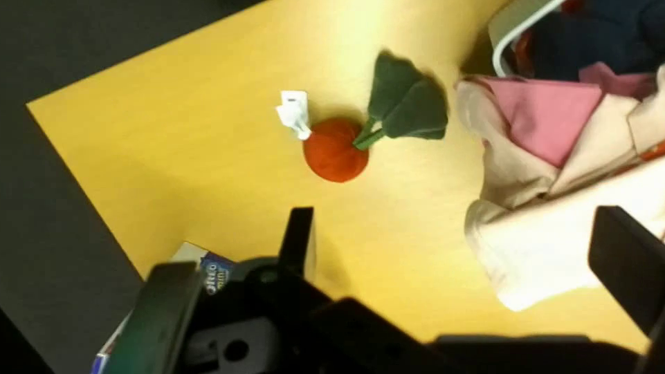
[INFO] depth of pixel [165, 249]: 32.2 in
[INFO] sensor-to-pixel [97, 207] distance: 31.6 in
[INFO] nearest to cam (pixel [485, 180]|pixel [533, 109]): pixel [533, 109]
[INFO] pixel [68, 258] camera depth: 78.1 in
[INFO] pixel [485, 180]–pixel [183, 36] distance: 16.5 in
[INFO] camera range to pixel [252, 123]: 27.1 in
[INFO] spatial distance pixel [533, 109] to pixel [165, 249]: 24.2 in
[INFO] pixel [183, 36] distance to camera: 25.7 in
